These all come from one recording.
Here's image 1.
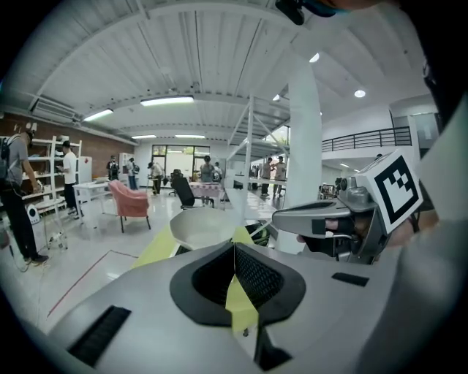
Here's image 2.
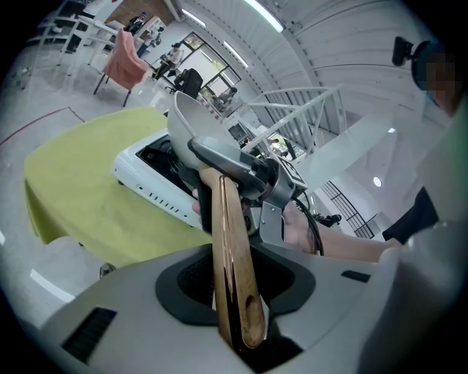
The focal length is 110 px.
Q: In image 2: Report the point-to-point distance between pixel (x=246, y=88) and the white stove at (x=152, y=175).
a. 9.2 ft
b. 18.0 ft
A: b. 18.0 ft
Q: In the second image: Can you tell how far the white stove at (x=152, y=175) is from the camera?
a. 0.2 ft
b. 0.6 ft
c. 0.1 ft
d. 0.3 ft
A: b. 0.6 ft
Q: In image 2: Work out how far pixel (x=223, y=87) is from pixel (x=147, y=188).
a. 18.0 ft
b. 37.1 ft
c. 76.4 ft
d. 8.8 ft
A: a. 18.0 ft
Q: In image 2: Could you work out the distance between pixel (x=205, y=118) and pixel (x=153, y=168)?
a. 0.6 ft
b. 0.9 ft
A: b. 0.9 ft
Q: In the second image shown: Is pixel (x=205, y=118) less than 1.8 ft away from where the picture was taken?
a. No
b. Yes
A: b. Yes
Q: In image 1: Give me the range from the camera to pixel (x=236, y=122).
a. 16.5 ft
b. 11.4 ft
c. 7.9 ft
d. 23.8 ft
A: b. 11.4 ft
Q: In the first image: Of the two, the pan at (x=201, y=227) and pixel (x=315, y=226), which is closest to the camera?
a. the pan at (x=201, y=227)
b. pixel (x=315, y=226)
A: b. pixel (x=315, y=226)
